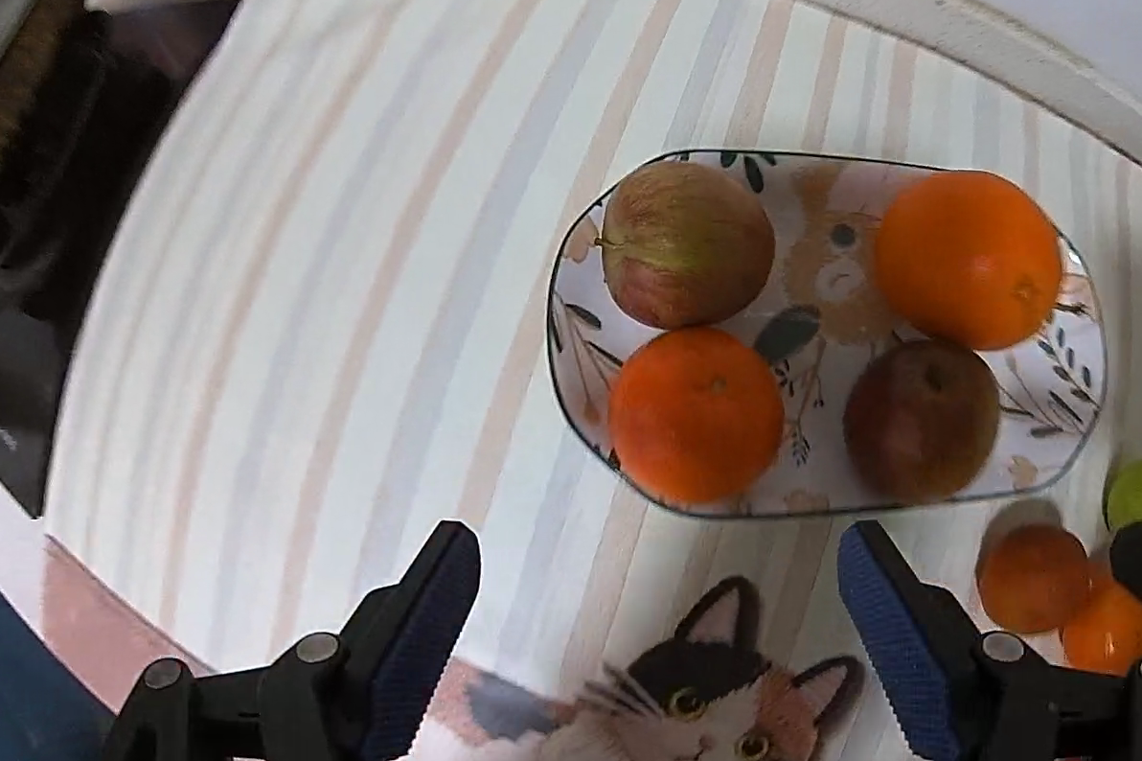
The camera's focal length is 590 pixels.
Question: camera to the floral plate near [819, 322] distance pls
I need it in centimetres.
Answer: 26.0 centimetres

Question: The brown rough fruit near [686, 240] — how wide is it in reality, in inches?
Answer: 2.5 inches

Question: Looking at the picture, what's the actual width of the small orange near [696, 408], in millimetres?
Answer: 61 millimetres

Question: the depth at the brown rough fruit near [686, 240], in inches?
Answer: 7.8 inches

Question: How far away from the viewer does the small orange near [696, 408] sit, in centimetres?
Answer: 19.4 centimetres

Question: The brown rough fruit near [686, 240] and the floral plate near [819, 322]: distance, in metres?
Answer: 0.092 metres

